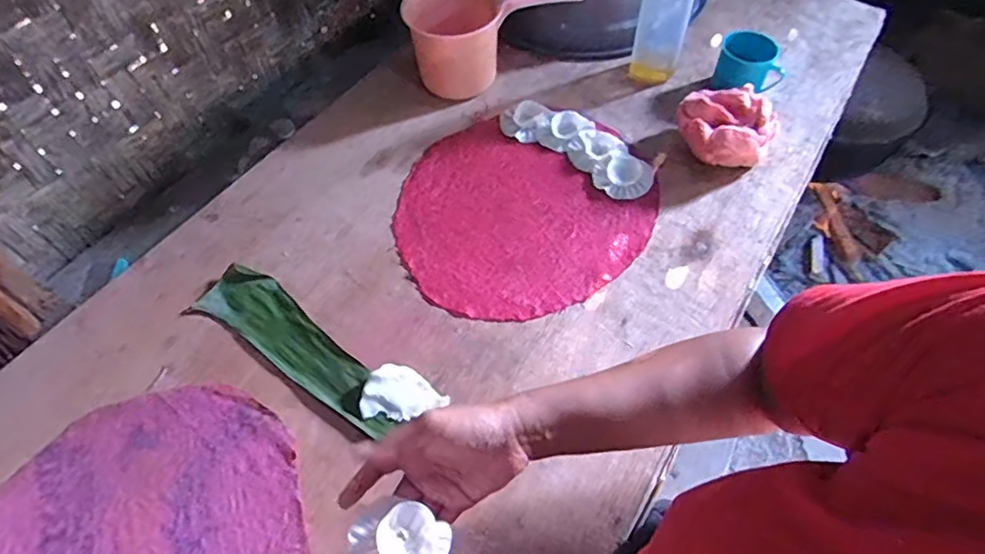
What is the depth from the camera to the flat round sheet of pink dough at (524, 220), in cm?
75.8
